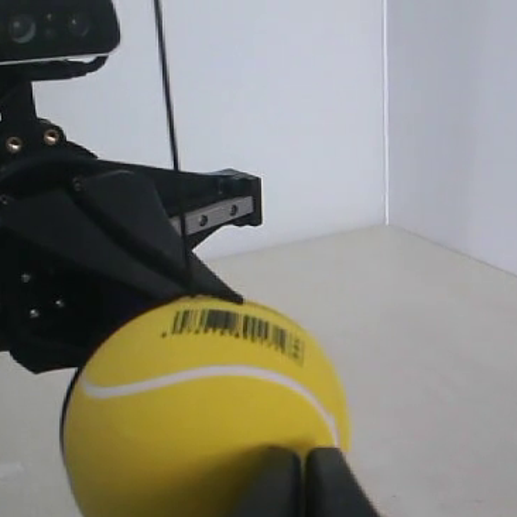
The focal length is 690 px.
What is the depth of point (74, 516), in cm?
46.9
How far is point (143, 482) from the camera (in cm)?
11.4
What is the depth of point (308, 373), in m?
0.127
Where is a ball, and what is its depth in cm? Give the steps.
Pixel: (185, 438)
Endpoints: (77, 504), (308, 334)
Span in the image = √((308 − 77)² + (504 − 334)²) = 287 px
Real span ≈ 5.1 cm
Distance from the camera = focal length × real span / span in the image = 690 × 5.1 / 287 = 12.3 cm
